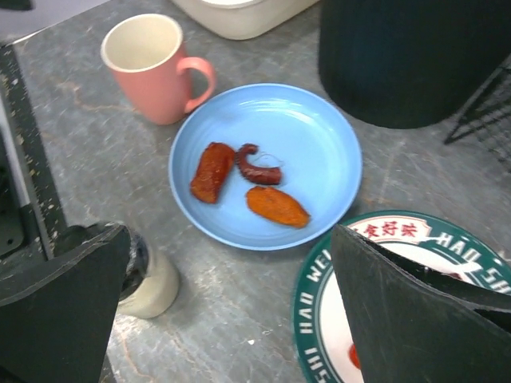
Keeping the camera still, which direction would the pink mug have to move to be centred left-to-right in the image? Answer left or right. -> right
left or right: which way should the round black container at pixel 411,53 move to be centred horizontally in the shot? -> left
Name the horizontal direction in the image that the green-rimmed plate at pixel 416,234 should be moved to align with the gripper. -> left
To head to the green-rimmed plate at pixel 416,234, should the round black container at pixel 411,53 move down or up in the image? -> down
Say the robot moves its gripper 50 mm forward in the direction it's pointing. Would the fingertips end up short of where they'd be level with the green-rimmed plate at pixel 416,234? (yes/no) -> yes
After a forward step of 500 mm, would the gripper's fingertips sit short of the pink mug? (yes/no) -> no
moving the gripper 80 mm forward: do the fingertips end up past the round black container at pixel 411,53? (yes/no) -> no
